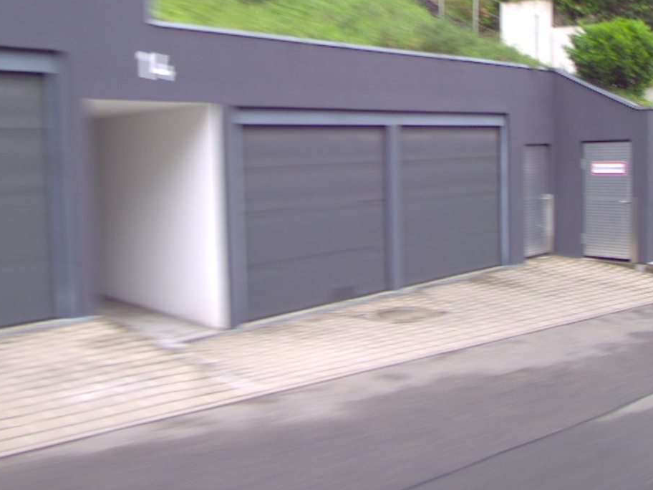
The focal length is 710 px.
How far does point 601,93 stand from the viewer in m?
12.0

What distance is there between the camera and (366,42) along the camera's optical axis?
9194 mm

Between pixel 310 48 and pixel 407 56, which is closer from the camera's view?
pixel 310 48

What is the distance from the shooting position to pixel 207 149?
7994mm

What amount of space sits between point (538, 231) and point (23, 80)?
907cm

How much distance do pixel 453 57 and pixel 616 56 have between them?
3.11m

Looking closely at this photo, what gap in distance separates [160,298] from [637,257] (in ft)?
25.6

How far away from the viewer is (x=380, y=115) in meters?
9.52

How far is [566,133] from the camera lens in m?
12.5

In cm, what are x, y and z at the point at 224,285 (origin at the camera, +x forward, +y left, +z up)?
(795, 114, -43)

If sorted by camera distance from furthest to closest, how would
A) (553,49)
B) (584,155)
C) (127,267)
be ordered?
(553,49), (584,155), (127,267)

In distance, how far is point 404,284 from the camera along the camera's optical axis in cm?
1016

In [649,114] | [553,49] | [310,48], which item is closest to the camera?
[310,48]

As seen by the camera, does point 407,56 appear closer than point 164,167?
No

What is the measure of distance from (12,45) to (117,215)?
3745 millimetres

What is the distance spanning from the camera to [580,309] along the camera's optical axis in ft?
27.7

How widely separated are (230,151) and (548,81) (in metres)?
6.89

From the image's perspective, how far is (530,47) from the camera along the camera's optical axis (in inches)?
565

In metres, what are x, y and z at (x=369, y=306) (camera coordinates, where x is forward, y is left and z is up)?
(8.75, -0.51, -0.71)

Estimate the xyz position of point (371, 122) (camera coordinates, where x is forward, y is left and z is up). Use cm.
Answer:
(957, -61, 161)

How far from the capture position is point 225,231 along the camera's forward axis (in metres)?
7.89

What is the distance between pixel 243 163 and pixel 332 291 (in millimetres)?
2102

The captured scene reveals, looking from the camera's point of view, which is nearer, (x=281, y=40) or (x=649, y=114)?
(x=281, y=40)
